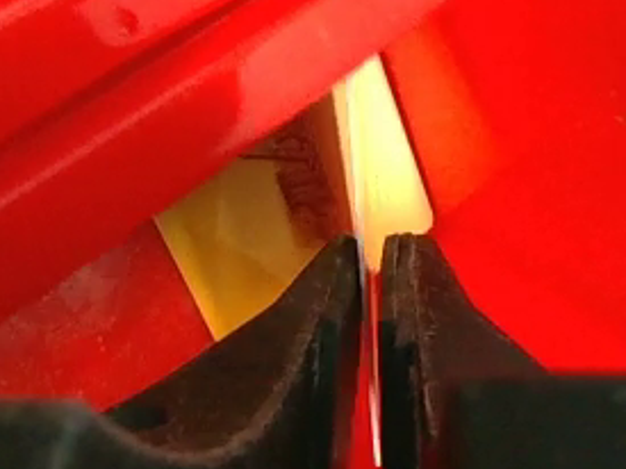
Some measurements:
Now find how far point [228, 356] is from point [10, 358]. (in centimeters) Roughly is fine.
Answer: About 9 cm.
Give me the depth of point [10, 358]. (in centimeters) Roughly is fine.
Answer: About 17 cm.
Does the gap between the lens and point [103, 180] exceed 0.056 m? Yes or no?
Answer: Yes.
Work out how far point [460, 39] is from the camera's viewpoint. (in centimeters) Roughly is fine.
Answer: About 15 cm.
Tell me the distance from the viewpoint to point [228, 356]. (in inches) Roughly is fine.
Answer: About 4 in.
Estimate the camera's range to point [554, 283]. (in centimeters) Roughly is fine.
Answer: About 18 cm.
